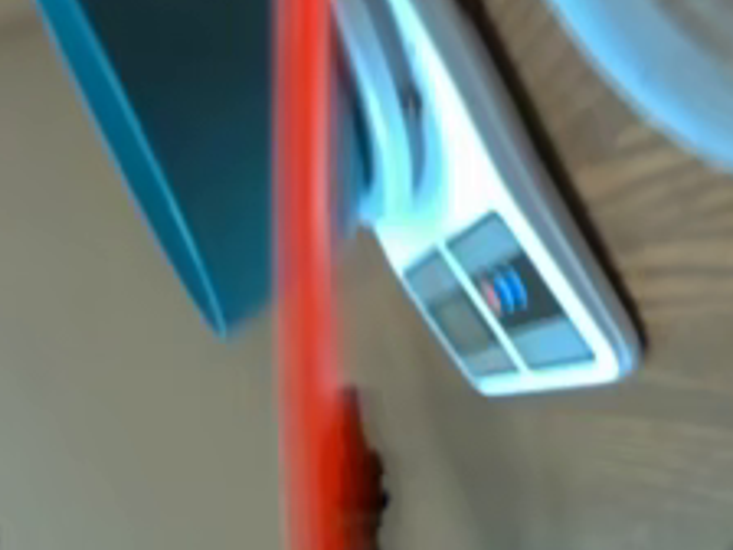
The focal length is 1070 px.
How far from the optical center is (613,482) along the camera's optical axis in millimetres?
390

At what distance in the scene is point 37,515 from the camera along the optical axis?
1.101 m

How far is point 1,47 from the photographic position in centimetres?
111.8

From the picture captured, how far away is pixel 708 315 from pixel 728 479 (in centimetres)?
6.1

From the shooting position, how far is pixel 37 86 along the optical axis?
44.36 inches

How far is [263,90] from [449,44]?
0.054 meters

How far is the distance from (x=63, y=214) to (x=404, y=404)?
57.0cm

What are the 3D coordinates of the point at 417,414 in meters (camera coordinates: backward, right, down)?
(-0.653, 0.033, 0.085)

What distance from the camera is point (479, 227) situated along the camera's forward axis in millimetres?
334

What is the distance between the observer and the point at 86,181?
113.4 centimetres

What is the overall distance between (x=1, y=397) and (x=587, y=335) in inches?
35.42

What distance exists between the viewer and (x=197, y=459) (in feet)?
3.747

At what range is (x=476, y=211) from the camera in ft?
1.081

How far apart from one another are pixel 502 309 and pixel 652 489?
82 millimetres

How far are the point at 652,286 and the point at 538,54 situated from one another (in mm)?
73

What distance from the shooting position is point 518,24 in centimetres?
29.6

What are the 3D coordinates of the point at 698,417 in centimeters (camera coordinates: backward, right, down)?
(-30.0, 9.7, 4.2)

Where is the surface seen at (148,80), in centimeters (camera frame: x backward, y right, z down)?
(-28.8, -5.5, -5.1)
